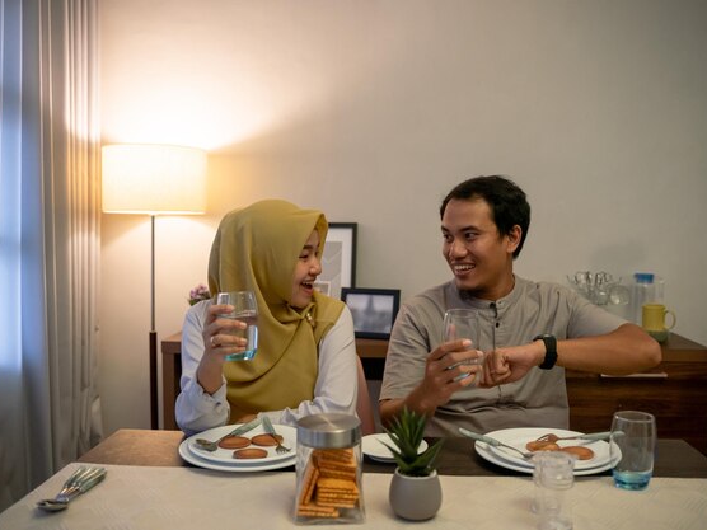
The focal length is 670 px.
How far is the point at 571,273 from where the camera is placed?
10.9 ft

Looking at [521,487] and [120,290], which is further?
[120,290]

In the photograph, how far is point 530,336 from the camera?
2.03 metres

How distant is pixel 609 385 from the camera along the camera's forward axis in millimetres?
2835

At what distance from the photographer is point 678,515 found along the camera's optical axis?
1.15 metres

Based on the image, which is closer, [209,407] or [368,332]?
[209,407]

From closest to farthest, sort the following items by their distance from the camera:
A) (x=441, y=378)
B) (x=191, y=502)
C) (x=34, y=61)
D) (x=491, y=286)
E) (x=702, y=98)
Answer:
(x=191, y=502) → (x=441, y=378) → (x=491, y=286) → (x=34, y=61) → (x=702, y=98)

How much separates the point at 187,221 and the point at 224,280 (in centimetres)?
160

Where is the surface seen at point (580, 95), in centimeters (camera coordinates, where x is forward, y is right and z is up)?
(328, 111, 83)

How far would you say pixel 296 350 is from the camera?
194cm

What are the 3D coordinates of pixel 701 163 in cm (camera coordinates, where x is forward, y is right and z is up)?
(325, 169, 49)

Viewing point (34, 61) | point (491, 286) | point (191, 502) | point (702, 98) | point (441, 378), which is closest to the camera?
point (191, 502)

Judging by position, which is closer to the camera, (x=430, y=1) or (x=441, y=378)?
(x=441, y=378)

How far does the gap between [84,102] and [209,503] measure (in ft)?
8.35

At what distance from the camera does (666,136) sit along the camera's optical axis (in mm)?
3258

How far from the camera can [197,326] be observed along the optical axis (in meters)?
1.92

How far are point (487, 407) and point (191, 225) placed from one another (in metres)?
2.05

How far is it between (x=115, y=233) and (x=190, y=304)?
57cm

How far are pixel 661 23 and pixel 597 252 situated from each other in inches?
45.0

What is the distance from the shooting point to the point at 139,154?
9.97ft

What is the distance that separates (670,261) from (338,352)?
2.09m

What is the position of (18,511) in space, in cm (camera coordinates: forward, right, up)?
(118, -58, -43)

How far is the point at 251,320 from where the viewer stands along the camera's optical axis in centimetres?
141
